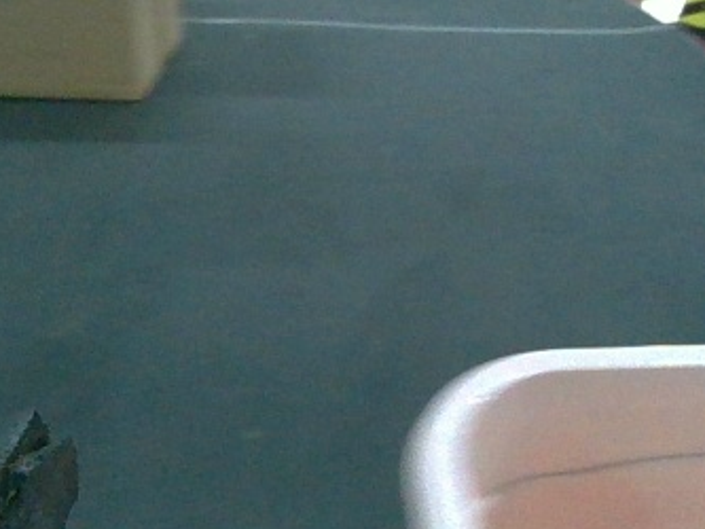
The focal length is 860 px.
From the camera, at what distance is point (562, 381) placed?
0.29 metres

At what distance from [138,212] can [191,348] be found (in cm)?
20.3

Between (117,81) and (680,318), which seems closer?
(680,318)

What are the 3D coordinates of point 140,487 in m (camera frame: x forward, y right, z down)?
(0.450, -0.111, 0.118)

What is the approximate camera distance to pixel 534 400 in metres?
0.29

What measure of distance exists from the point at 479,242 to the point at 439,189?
0.10 metres

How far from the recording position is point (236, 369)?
53.9cm

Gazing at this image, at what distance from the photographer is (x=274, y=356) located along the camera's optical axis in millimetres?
552

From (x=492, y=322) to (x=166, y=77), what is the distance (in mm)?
600

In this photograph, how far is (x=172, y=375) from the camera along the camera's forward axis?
53.2cm

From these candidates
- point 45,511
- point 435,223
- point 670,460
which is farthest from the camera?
point 435,223

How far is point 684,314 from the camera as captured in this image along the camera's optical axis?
24.42 inches

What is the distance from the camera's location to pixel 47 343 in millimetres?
554

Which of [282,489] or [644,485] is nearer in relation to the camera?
[644,485]

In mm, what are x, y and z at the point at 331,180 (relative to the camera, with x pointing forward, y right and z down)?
(793, -20, -78)

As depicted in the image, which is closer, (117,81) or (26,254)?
(26,254)

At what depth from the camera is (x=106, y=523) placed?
42.7 cm

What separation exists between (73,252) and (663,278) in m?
0.46

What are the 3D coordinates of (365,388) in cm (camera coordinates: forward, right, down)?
(52.9, 0.8, 7.6)

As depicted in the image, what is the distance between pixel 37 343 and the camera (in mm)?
554

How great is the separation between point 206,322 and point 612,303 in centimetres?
29.5

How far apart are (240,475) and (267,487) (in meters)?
0.02

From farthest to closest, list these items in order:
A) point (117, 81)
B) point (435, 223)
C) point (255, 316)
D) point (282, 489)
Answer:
point (117, 81) > point (435, 223) > point (255, 316) > point (282, 489)
